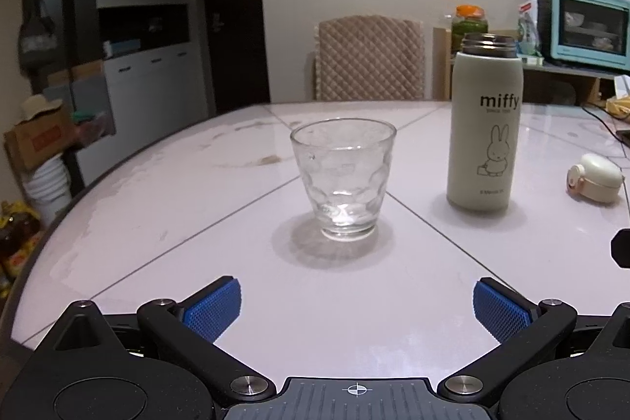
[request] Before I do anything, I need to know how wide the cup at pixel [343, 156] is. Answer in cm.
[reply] 6.9 centimeters.
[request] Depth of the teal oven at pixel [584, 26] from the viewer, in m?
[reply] 1.086 meters.
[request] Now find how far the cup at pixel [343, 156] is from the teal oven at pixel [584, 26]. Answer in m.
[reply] 1.333 meters.
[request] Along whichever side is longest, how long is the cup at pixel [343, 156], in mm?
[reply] 109 millimeters.
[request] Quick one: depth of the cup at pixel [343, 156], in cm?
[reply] 26.1 centimeters.
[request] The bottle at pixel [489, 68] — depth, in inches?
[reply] 11.0 inches.
